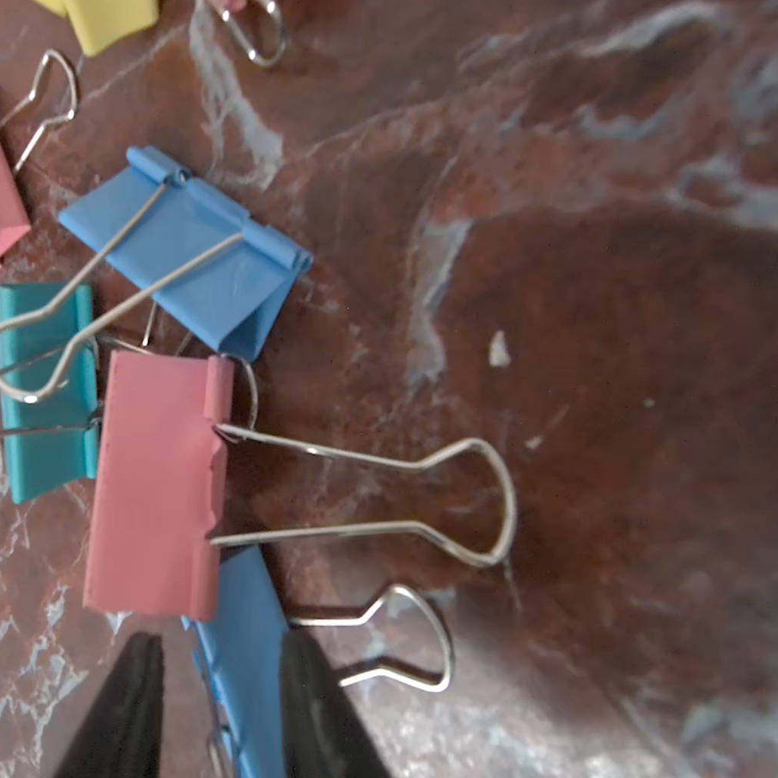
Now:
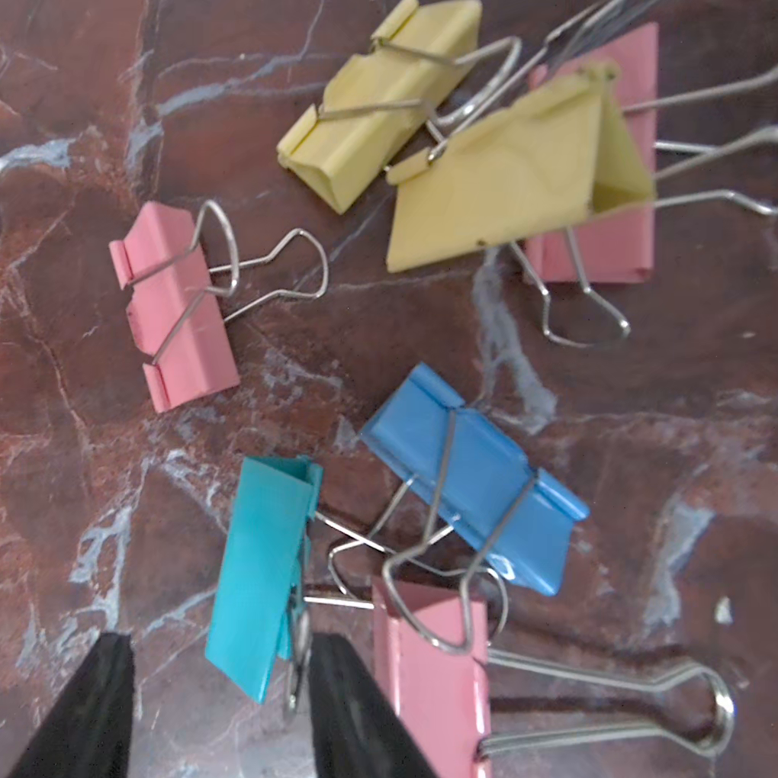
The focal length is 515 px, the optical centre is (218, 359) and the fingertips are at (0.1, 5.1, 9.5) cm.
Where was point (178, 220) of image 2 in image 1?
out of view
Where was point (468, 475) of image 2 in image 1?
[165, 248]
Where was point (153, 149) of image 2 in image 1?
out of view
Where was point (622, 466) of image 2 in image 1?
[360, 194]
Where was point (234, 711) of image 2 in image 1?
[82, 534]
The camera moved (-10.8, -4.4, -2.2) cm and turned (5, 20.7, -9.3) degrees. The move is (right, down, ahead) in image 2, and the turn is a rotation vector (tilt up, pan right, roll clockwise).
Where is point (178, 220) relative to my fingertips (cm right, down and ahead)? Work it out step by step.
Match in image 1: out of view, so can't triangulate
Depth by eye ~ 14.5 cm
Right of the camera ~ -1.1 cm
Down from the camera ~ -3.6 cm
Offset = (right, down, depth) - fingertips = (-1.1, -3.6, 14.5) - (0.1, 5.1, 9.5) = (-1.2, -8.7, 5.0) cm
If I closed now, would that point be between the fingertips? no
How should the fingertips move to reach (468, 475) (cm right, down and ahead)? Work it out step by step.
Match in image 1: (165, 248)
Lens distortion: small
Corrected for the turn = (165, 248) rotated by (-5, -20.7, 9.3) degrees = (-18, 262)
Shift in x = -18 - 468 = -486 px
Pixels from centre = -18 - 218 = -236 px
Depth = (focal length * move right - pixels from centre * move ahead) / shift = (515 * (-10.8) - (-236) * (-2.2)) / (-486) = (-5562 - 519.2) / (-486) = -6081.2 / (-486) = 12.5 cm
Right of the camera ~ 6.1 cm
Down from the camera ~ 2.6 cm
Offset = (right, down, depth) - fingertips = (6.1, 2.6, 12.5) - (0.1, 5.1, 9.5) = (6.0, -2.5, 3.0) cm
If I closed now, would that point be between the fingertips? no
